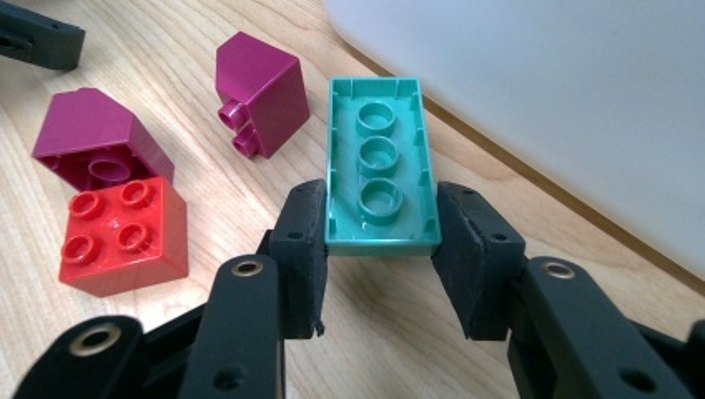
distant one of point (215, 306), the teal brick at (381, 167) - The teal brick at (381, 167)
distant one of the white bin at (539, 100), point (449, 226) - The white bin at (539, 100)
distant one of point (283, 85), the red brick at (125, 231) - Point (283, 85)
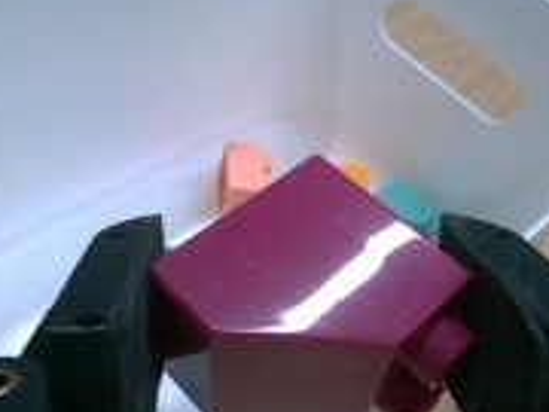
distant one of point (538, 184), point (318, 337) - Point (538, 184)
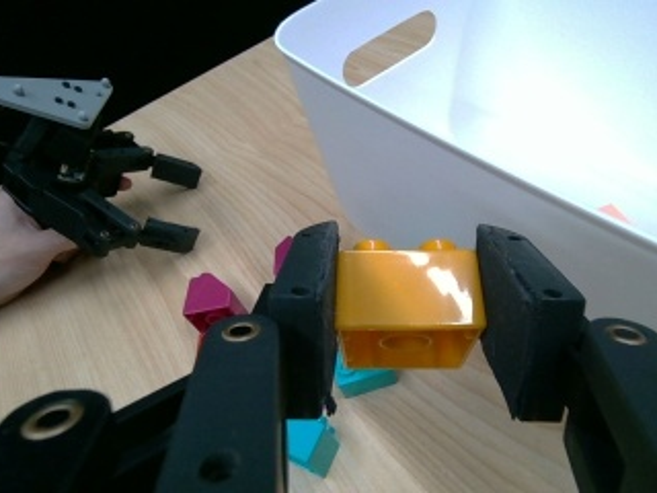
distant one of point (208, 204), the white bin at (555, 206) - Point (208, 204)
